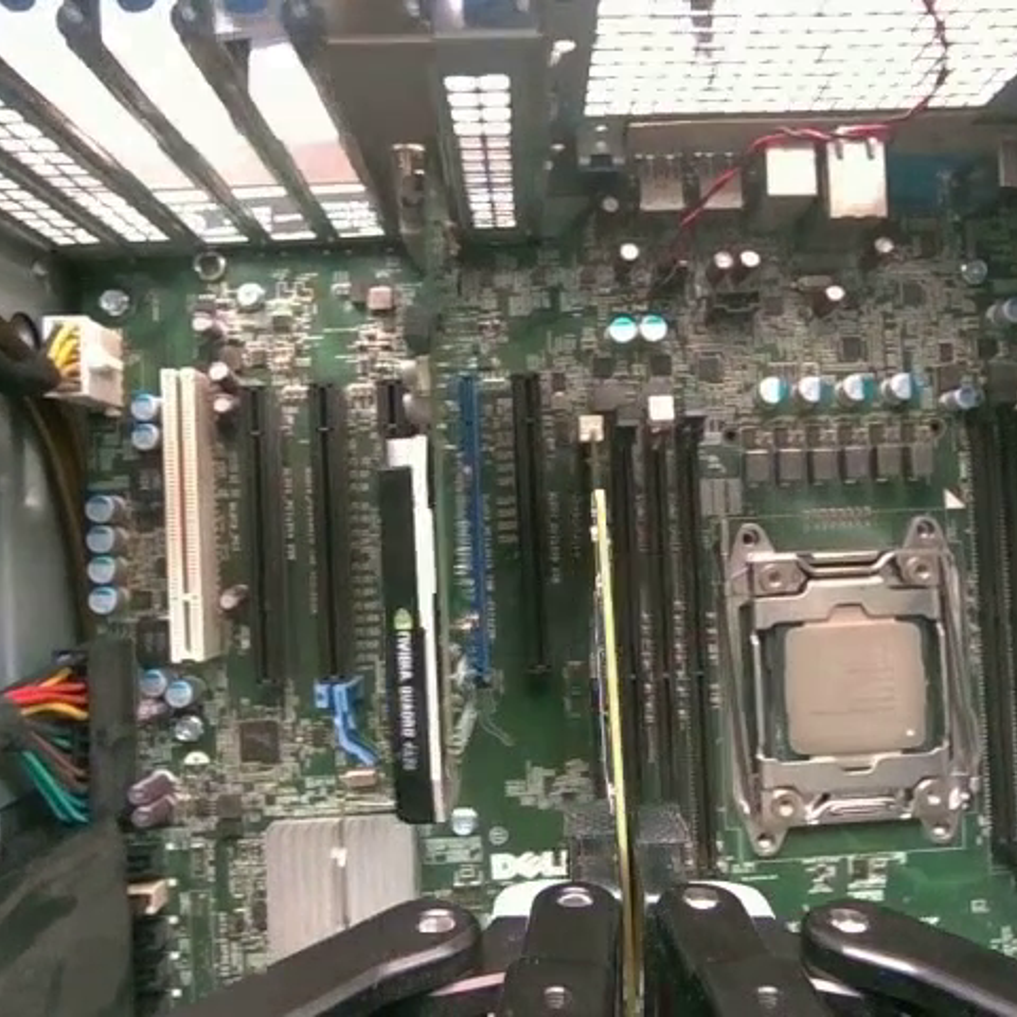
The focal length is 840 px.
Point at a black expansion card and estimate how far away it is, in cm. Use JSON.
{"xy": [409, 636], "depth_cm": 19.0}
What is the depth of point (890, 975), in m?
0.098
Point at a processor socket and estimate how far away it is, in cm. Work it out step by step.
Pixel: (852, 689)
Endpoints: (839, 553), (858, 819)
Size in pixels = √((858 - 839)² + (819 - 553)²) = 267 px
Physical size ≈ 8.2 cm
Depth = focal length × physical size / size in pixels = 840 × 8.2 / 267 = 25.8 cm
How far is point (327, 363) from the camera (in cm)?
26.0
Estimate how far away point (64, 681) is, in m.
0.228
